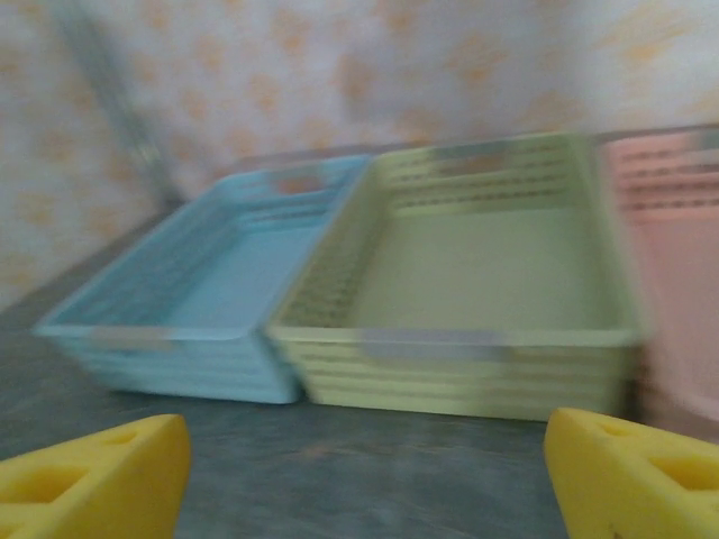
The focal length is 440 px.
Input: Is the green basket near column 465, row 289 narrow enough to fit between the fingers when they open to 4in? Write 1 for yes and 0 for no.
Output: 0
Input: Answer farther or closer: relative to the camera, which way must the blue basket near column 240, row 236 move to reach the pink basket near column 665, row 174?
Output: Closer.
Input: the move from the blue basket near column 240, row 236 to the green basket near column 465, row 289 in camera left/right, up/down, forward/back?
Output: 9.9in to the right, 2.3in down, 7.5in back.
